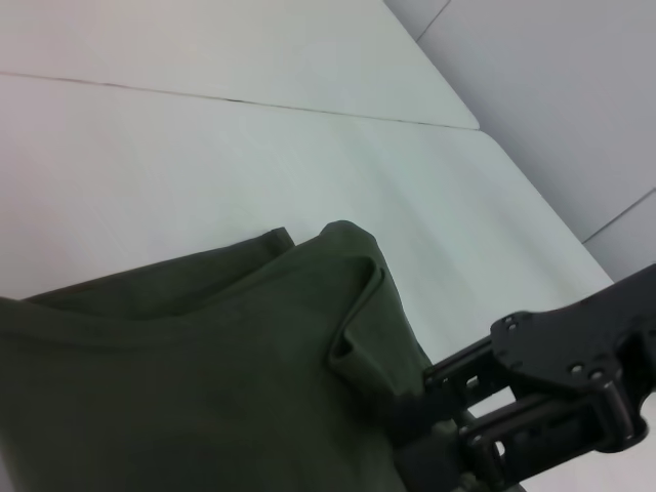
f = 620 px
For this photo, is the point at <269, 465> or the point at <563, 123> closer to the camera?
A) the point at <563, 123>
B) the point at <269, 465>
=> B) the point at <269, 465>
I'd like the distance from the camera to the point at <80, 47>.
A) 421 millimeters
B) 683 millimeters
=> A) 421 millimeters
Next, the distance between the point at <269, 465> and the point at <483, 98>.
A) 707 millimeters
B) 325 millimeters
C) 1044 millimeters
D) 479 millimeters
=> A) 707 millimeters
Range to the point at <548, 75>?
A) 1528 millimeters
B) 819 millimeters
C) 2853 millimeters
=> B) 819 millimeters
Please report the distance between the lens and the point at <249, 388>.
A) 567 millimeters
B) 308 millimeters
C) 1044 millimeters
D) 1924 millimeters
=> B) 308 millimeters
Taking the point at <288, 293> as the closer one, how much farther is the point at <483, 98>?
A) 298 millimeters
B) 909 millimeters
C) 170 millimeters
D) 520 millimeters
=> D) 520 millimeters
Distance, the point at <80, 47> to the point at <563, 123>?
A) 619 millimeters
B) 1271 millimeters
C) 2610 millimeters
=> A) 619 millimeters
